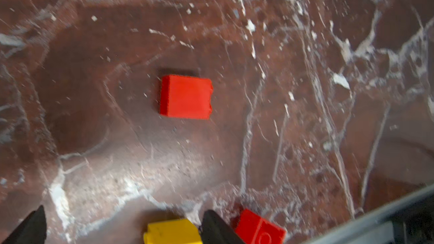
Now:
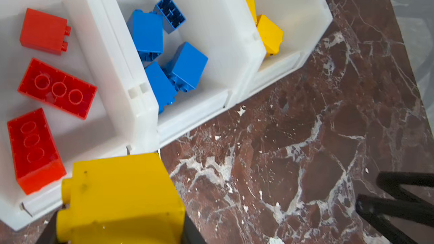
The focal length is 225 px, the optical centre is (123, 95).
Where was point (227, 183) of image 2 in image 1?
[297, 1]
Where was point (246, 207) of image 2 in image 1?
[314, 34]
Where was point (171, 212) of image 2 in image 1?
moved
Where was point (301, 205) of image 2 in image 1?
[371, 50]
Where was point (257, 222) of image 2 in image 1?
[323, 53]
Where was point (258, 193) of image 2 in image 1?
[329, 22]
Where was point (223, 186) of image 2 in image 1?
[293, 4]
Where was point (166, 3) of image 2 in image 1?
out of view
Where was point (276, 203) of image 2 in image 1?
[345, 40]
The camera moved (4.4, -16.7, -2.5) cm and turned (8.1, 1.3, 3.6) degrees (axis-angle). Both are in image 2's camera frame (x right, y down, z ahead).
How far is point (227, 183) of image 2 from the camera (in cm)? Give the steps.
Match in image 1: (297, 1)
Lens distortion: small, but non-square pixels can throw off triangulation
Depth by eye ~ 27.2 cm
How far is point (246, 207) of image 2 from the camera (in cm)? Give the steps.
Match in image 1: (314, 34)
Lens distortion: small, but non-square pixels can throw off triangulation
Depth by eye ~ 27.5 cm
